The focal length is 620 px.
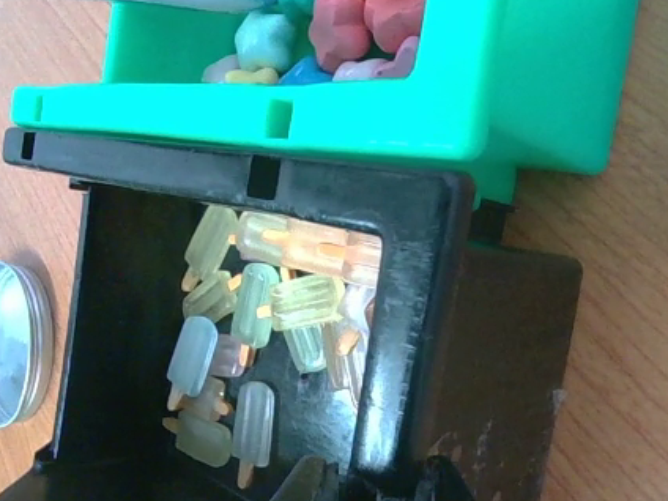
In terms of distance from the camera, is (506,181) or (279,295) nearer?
(506,181)

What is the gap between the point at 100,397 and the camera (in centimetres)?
21.9

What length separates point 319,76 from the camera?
0.185 metres

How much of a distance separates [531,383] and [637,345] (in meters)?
0.027

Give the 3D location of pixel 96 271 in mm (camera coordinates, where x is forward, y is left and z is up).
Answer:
(215, 81, -7)

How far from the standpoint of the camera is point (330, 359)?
18.6 centimetres

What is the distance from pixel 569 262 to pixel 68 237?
0.255 m

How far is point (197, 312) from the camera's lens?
9.09 inches

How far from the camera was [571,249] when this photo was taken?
0.144 metres

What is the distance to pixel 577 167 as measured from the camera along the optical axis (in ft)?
0.431

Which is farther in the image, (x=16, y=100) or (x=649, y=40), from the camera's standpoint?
(x=16, y=100)

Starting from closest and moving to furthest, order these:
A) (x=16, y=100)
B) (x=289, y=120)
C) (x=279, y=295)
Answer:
(x=289, y=120), (x=16, y=100), (x=279, y=295)

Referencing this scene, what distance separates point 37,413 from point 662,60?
320mm

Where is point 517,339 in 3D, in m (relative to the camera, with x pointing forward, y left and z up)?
(0.118, -0.036, -0.017)

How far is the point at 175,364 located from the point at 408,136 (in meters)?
0.173

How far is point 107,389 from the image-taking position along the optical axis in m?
0.221

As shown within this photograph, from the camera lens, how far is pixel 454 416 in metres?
0.101

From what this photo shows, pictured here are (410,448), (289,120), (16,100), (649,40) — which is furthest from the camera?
(16,100)

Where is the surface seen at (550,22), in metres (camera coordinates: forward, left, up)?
(0.105, -0.037, 0.039)

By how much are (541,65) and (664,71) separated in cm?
4.7

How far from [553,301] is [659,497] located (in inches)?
1.89

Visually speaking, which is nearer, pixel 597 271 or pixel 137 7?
pixel 597 271

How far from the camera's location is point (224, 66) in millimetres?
218
